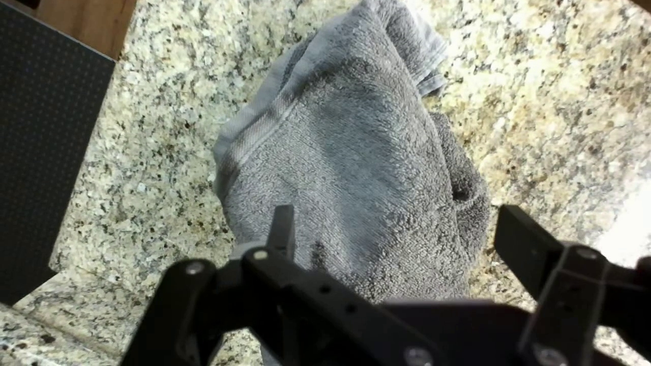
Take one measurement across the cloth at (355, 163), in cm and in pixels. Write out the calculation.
Physical size ≈ 19.9 cm
Edge pixels: (221, 201), (454, 136)
Size in pixels = √((454 − 221)² + (201 − 136)²) = 242 px
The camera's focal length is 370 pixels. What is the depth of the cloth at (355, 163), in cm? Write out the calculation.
Distance = focal length × physical size ÷ size in pixels = 370 × 19.9 ÷ 242 = 30.4 cm
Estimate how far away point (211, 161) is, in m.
0.360
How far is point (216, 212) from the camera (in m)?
0.376
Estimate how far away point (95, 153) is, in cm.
36.4
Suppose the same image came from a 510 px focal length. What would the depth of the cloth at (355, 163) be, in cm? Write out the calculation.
Distance = focal length × physical size ÷ size in pixels = 510 × 19.9 ÷ 242 = 41.9 cm
